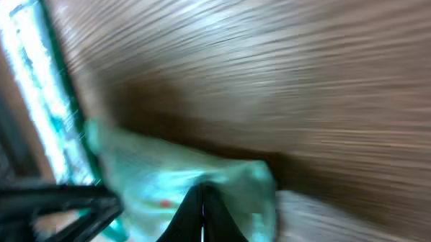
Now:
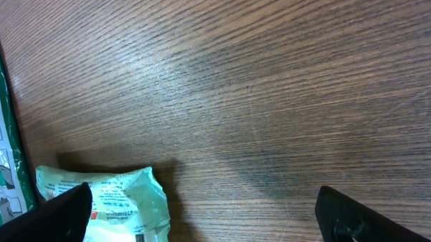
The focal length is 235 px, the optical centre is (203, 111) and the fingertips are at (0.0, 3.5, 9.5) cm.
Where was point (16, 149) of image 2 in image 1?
[69, 98]
